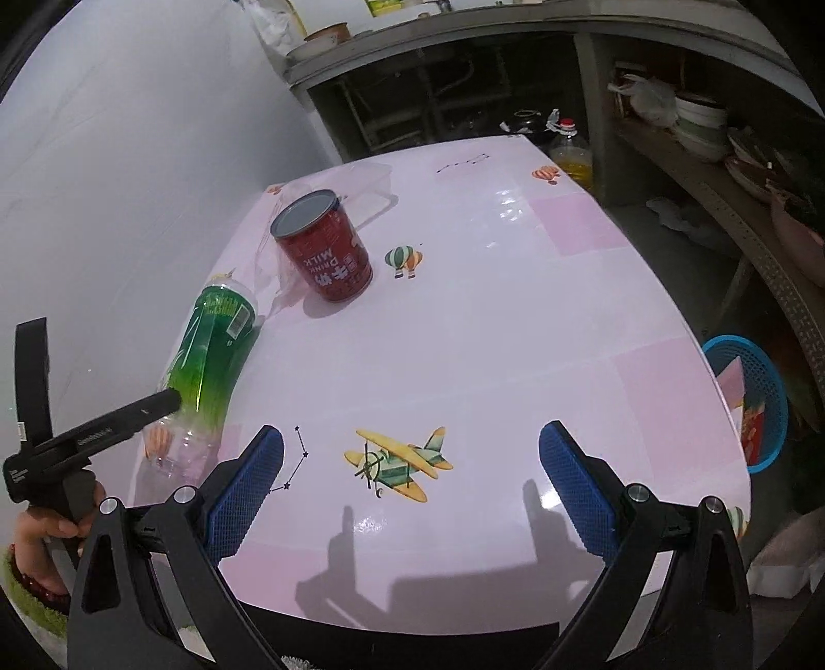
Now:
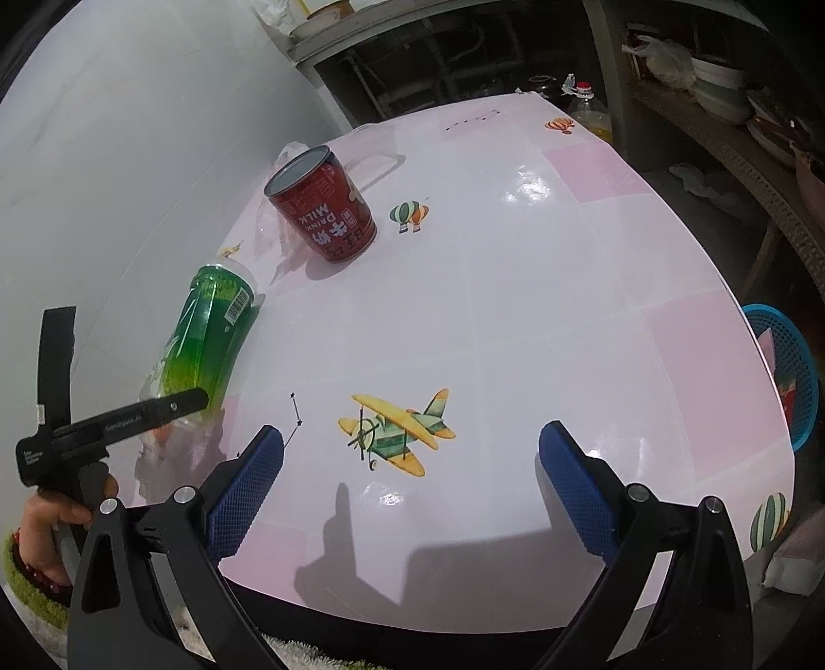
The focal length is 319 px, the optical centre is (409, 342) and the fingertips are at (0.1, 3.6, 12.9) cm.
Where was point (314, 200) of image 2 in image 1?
[320, 245]
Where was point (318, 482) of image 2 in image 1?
[323, 506]
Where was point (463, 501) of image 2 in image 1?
[459, 521]
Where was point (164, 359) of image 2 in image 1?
[170, 371]
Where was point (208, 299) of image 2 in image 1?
[211, 315]
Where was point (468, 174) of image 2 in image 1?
[459, 221]
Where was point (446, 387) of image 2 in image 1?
[443, 426]
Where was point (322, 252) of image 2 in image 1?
[321, 292]
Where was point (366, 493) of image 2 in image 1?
[371, 516]
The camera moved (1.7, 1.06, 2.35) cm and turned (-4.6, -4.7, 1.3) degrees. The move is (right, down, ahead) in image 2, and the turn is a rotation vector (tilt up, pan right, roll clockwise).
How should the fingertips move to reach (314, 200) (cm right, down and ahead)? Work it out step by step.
Same point in image 1: (320, 245)
Lens distortion: too large to triangulate
Estimated depth ≈ 22.1 cm
Right of the camera ≈ -7.4 cm
Down from the camera ≈ -11.0 cm
From the fingertips = (right, down, depth) - fingertips = (-7.4, -11.0, 22.1) - (0.1, 3.6, 12.9) = (-7.5, -14.6, 9.2) cm
Between the fingers? no
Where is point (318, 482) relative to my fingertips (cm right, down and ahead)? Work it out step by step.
Same point in image 1: (323, 506)
Lens distortion: noticeable, but triangulation still works here
Corrected for the turn = (323, 506) rotated by (4.6, 4.7, -1.3) degrees = (356, 474)
Parallax in x = 356 - 318 = 38 px
Pixels from centre = 356 - 409 = -53 px
Depth = (focal length · move right - pixels from centre · move ahead) / parallax = (319 · 1.7 - (-53) · 2.35) / 38 = (542.3 - (-124.55)) / 38 = 666.85 / 38 = 17.5 cm
Right of the camera ≈ -5.6 cm
Down from the camera ≈ 8.6 cm
From the fingertips = (right, down, depth) - fingertips = (-5.6, 8.6, 17.5) - (0.1, 3.6, 12.9) = (-5.7, 5.0, 4.6) cm
Between the fingers? no
